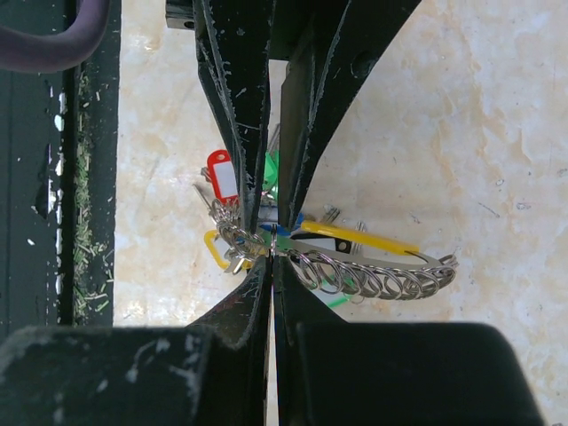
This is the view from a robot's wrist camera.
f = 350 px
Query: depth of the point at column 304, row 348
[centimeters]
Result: 3.4 cm
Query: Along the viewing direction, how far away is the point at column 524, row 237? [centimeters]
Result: 26.0 cm
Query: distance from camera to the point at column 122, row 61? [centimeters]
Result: 26.3 cm
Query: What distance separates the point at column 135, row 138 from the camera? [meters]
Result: 0.265 m
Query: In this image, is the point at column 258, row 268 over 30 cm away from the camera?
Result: no
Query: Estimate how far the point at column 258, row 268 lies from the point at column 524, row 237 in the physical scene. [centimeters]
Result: 23.5 cm
